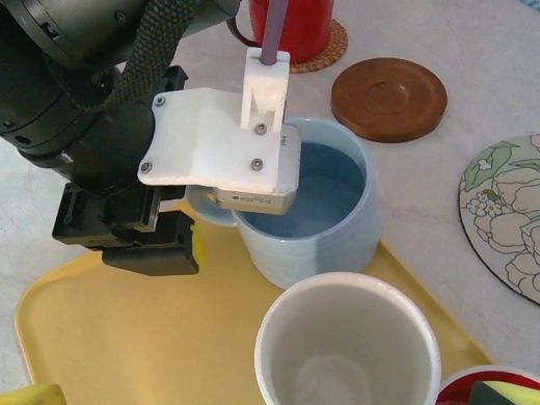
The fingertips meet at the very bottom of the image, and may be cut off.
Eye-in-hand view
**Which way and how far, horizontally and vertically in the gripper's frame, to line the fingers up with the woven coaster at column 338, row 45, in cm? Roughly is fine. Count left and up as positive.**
-8, 8

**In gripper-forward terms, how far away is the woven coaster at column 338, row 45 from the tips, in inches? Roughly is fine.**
17

